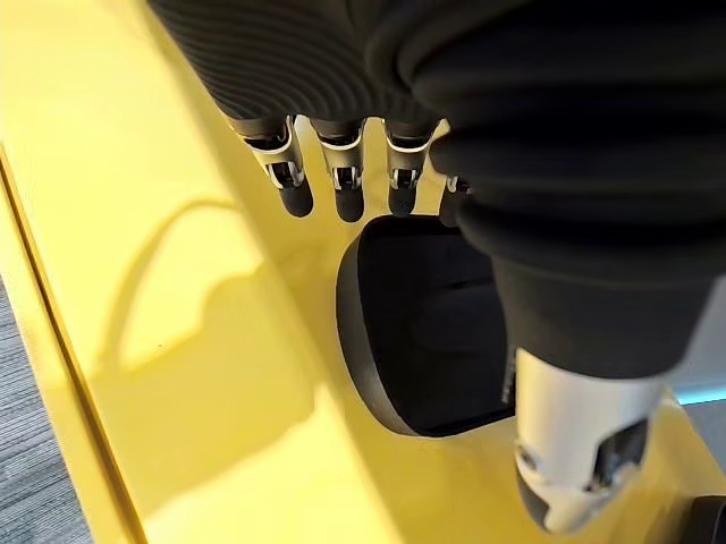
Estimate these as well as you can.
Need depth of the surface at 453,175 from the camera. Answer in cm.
6.2 centimetres.
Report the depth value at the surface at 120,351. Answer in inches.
7.2 inches.
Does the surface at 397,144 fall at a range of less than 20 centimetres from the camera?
Yes.
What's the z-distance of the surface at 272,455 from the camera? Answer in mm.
191 millimetres.
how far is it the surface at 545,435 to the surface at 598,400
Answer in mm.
14 millimetres.
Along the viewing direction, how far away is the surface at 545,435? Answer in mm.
69 millimetres.
